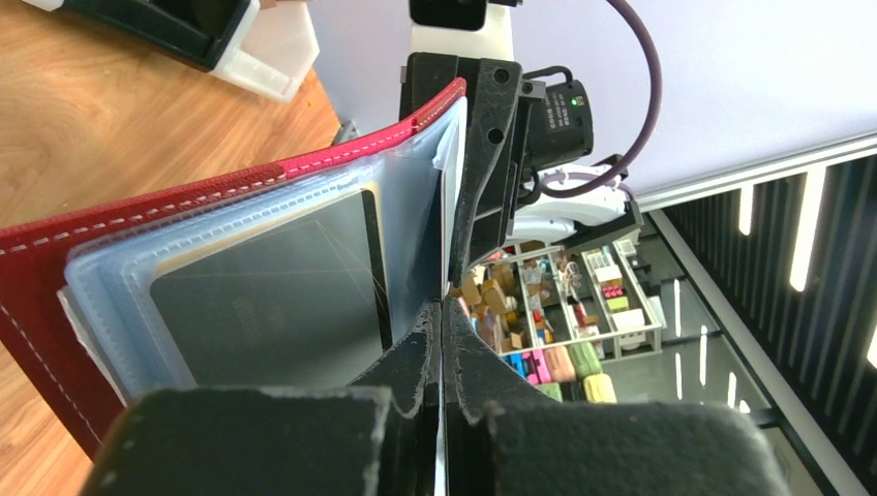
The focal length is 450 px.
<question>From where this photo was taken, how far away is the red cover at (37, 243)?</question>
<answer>~0.084 meters</answer>
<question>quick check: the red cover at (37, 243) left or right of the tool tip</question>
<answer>left</answer>
